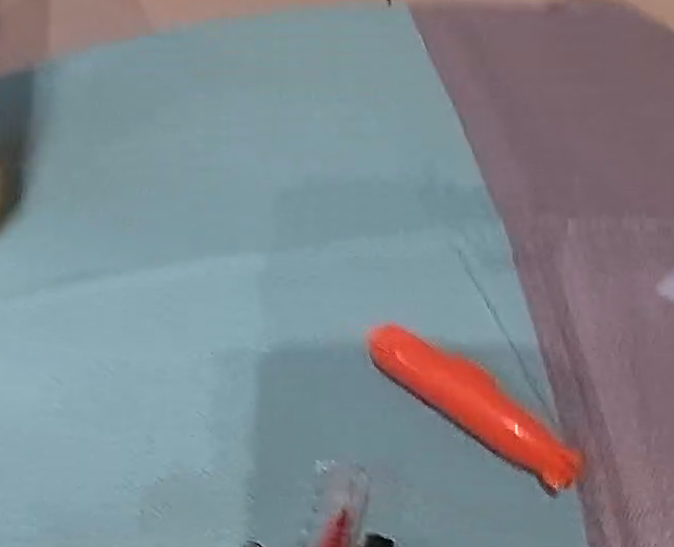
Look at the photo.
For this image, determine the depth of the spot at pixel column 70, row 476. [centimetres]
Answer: Somewhere near 14.0 cm.
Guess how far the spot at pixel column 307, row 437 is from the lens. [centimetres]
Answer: 14.4 cm from the camera.
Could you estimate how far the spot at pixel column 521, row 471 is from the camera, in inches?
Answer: 5.3 in or so.
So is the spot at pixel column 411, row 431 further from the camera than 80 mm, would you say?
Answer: Yes.
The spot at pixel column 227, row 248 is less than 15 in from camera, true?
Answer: Yes.
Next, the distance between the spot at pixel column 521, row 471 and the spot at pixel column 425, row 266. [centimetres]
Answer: About 6.4 cm.
